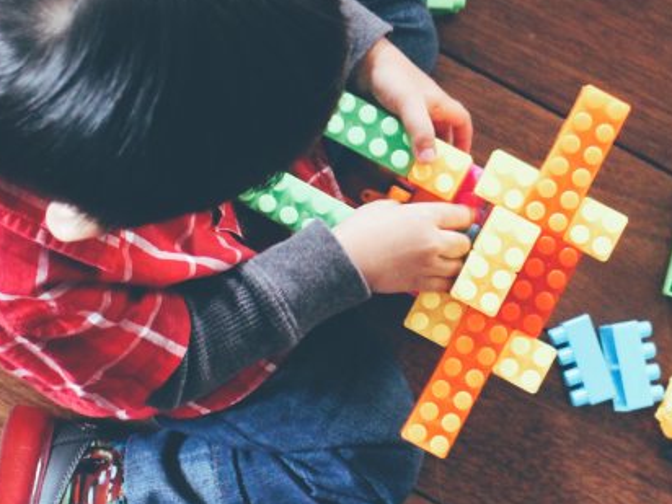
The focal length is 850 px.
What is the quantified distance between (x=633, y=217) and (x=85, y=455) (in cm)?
58

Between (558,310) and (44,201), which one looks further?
(558,310)

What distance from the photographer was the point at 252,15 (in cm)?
40

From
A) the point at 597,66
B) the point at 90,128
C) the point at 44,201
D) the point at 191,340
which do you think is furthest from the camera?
the point at 597,66

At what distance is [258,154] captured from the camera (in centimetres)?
44

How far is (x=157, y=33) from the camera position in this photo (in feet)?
1.29

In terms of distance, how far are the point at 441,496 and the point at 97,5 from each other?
0.61 meters

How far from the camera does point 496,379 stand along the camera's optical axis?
84cm

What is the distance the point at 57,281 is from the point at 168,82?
21cm

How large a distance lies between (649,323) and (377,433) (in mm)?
286

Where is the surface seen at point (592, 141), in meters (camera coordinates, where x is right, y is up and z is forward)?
(0.18, 0.08, 0.60)

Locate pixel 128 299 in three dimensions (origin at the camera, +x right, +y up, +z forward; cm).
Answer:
(-14, -3, 60)

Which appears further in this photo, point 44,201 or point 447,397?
point 447,397

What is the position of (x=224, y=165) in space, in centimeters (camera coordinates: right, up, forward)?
(-6, 4, 43)

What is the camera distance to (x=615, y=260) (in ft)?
2.71

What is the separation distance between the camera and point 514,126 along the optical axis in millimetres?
824

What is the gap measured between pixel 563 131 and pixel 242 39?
0.97ft

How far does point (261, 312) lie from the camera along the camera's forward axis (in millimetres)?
643

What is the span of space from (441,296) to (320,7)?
0.29 meters

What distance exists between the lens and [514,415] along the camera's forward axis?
839 mm

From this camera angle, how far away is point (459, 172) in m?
0.64

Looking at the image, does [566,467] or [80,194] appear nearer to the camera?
[80,194]

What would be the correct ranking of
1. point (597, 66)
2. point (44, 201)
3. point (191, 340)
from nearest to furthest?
point (44, 201)
point (191, 340)
point (597, 66)
